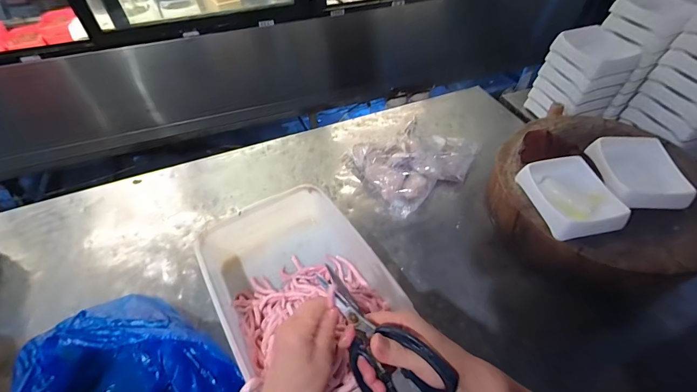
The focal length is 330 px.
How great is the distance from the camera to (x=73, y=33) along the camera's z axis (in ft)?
4.039

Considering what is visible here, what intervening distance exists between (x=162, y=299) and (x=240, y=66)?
1438 mm

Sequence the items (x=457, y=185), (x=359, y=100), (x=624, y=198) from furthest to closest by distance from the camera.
(x=359, y=100) → (x=457, y=185) → (x=624, y=198)

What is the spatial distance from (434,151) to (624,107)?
18.62 inches

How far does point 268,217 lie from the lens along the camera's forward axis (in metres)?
0.690

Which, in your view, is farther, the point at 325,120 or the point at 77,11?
the point at 325,120

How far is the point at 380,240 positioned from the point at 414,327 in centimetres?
36.3

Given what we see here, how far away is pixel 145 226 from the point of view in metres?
0.740

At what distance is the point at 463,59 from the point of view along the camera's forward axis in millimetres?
1496

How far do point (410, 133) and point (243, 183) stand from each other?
16.84 inches

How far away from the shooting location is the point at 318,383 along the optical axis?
1.035 ft

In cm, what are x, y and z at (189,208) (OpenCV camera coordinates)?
(-36.7, 2.9, 76.8)

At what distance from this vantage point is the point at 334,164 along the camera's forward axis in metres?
0.871

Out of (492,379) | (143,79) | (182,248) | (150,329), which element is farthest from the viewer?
(143,79)

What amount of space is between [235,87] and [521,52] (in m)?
1.420

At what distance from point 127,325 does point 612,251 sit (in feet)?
2.637

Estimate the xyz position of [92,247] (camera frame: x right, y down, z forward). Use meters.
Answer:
(-0.539, 0.109, 0.700)

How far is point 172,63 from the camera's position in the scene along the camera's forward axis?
1728mm

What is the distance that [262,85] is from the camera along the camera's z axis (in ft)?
5.880

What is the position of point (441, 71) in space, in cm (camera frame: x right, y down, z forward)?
(43.0, -57.4, 153.5)

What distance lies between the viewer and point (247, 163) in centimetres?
86.0

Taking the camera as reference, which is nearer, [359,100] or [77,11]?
[77,11]
